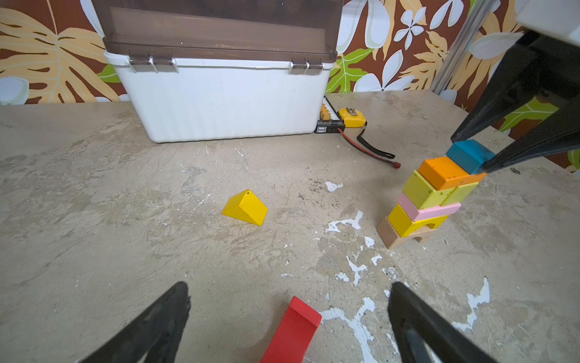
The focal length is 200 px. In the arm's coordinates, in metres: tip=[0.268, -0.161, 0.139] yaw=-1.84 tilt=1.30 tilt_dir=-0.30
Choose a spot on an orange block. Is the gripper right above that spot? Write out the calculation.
Orange block: at (446, 175)
Where the gripper would land: (271, 352)
Gap right in the picture: about 0.150 m
Gap up in the picture: about 0.105 m
Picture right, in the arm's axes = (cos(yaw), sin(yaw)) = (cos(-1.84), sin(-1.84)) = (-0.266, -0.964)
Picture up, in the arm's axes = (-sin(yaw), cos(yaw)) = (0.964, -0.266)
Move = gap right * picture right + gap up * picture up = 0.150 * (-0.266, -0.964) + 0.105 * (0.964, -0.266) = (0.061, -0.173) m
New position = tip + move = (0.268, -0.161) + (0.061, -0.173) = (0.329, -0.334) m
Distance to move = sqrt(0.061^2 + (-0.173)^2) = 0.183 m
Lined up (within 0.02 m)? 0.183 >= 0.02, so no
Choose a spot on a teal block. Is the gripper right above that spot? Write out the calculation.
Teal block: at (468, 153)
Where the gripper would land: (271, 352)
Gap right in the picture: about 0.172 m
Gap up in the picture: about 0.120 m
Picture right, in the arm's axes = (cos(yaw), sin(yaw)) = (cos(-1.84), sin(-1.84)) = (-0.266, -0.964)
Picture up, in the arm's axes = (-sin(yaw), cos(yaw)) = (0.964, -0.266)
Move = gap right * picture right + gap up * picture up = 0.172 * (-0.266, -0.964) + 0.120 * (0.964, -0.266) = (0.070, -0.198) m
New position = tip + move = (0.268, -0.161) + (0.070, -0.198) = (0.338, -0.359) m
Distance to move = sqrt(0.070^2 + (-0.198)^2) = 0.210 m
Lined up (within 0.02 m)? 0.210 >= 0.02, so no
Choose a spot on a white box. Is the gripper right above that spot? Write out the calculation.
White box: at (224, 99)
Where the gripper would land: (271, 352)
Gap right in the picture: about -0.095 m
Gap up in the picture: about 0.288 m
Picture right, in the arm's axes = (cos(yaw), sin(yaw)) = (cos(-1.84), sin(-1.84)) = (-0.266, -0.964)
Picture up, in the arm's axes = (-sin(yaw), cos(yaw)) = (0.964, -0.266)
Move = gap right * picture right + gap up * picture up = -0.095 * (-0.266, -0.964) + 0.288 * (0.964, -0.266) = (0.303, 0.015) m
New position = tip + move = (0.268, -0.161) + (0.303, 0.015) = (0.571, -0.146) m
Distance to move = sqrt(0.303^2 + 0.015^2) = 0.303 m
Lined up (within 0.02 m)? 0.303 >= 0.02, so no
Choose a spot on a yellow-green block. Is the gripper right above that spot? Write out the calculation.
Yellow-green block: at (244, 207)
Where the gripper would land: (271, 352)
Gap right in the picture: about -0.042 m
Gap up in the picture: about 0.134 m
Picture right, in the arm's axes = (cos(yaw), sin(yaw)) = (cos(-1.84), sin(-1.84)) = (-0.266, -0.964)
Picture up, in the arm's axes = (-sin(yaw), cos(yaw)) = (0.964, -0.266)
Move = gap right * picture right + gap up * picture up = -0.042 * (-0.266, -0.964) + 0.134 * (0.964, -0.266) = (0.140, 0.005) m
New position = tip + move = (0.268, -0.161) + (0.140, 0.005) = (0.408, -0.156) m
Distance to move = sqrt(0.140^2 + 0.005^2) = 0.140 m
Lined up (within 0.02 m)? 0.140 >= 0.02, so no
